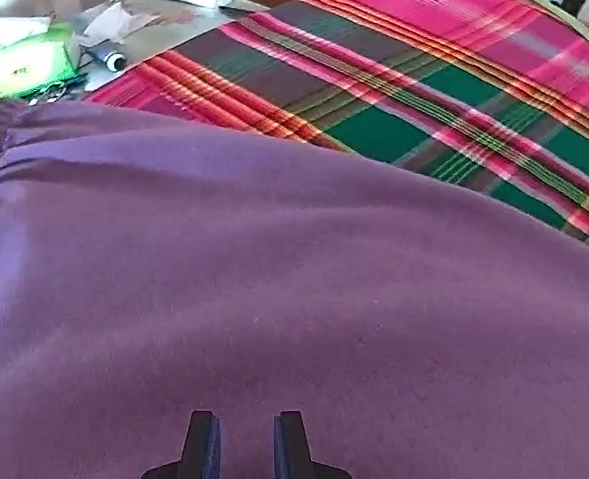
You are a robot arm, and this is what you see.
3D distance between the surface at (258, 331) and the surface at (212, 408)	28 mm
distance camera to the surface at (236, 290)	165 mm
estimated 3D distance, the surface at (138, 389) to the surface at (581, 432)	137 mm
